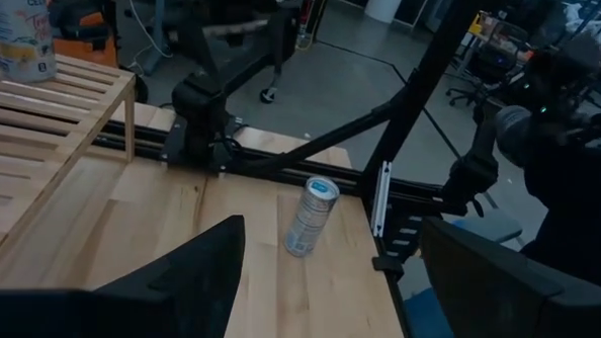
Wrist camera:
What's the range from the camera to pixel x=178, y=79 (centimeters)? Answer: 275.9 centimeters
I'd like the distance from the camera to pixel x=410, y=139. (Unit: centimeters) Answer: 318.4 centimeters
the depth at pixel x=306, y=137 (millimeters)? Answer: 2614 millimeters
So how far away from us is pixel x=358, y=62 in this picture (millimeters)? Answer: 4741 millimeters
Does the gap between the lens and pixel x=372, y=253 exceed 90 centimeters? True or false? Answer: false
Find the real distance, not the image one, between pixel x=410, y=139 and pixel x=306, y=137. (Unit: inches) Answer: 46.4 inches
